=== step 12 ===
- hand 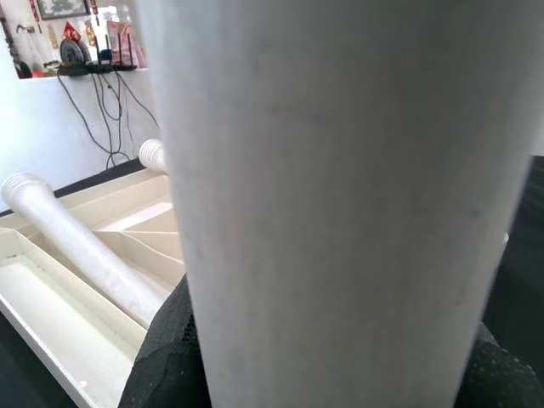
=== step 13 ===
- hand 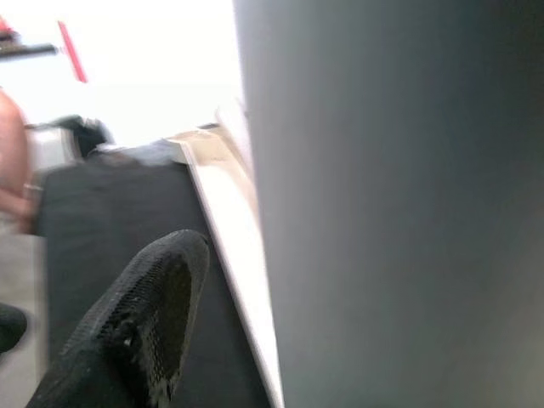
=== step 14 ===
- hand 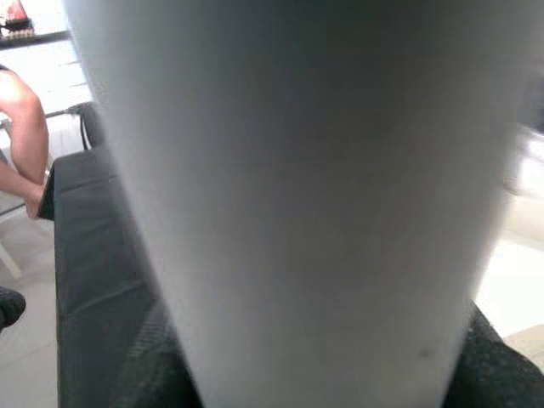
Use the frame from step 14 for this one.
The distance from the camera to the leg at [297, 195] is 5.0 cm.
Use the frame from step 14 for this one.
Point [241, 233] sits 5.3 cm from the camera.
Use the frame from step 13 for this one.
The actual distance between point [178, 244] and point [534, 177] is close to 9.5 cm.
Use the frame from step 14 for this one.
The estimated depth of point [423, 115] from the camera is 4.6 cm.
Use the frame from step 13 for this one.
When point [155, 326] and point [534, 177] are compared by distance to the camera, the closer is point [155, 326].
